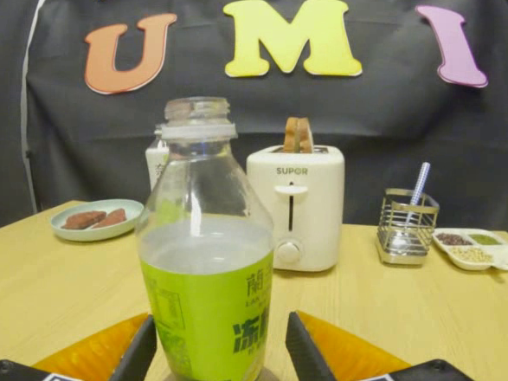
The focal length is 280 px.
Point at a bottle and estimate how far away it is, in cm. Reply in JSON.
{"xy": [203, 222], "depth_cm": 11.0}
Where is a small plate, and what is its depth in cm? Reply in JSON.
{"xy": [115, 203], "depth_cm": 62.9}
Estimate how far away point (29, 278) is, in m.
0.336
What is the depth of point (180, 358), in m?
0.124
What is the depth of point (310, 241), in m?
0.337
